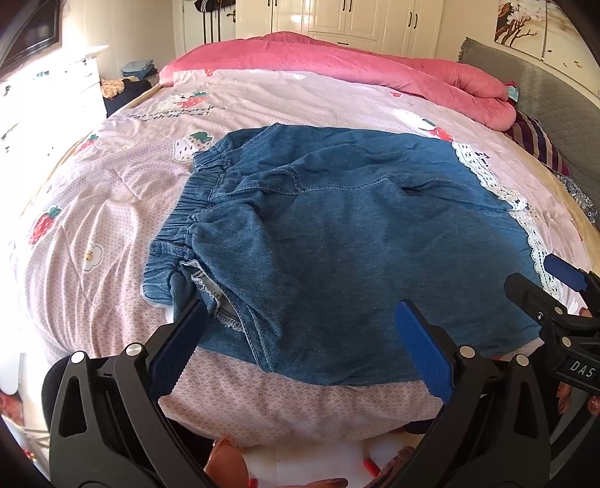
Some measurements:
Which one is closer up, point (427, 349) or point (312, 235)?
point (427, 349)
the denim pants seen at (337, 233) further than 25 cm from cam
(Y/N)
N.
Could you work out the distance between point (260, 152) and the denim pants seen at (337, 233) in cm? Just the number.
14.1
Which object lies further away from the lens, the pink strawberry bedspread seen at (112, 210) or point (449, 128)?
point (449, 128)
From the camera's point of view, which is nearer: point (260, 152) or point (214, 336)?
point (214, 336)
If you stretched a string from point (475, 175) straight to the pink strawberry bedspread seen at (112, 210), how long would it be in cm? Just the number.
56.1
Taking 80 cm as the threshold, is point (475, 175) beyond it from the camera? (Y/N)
N.
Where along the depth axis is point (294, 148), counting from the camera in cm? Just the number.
27.3
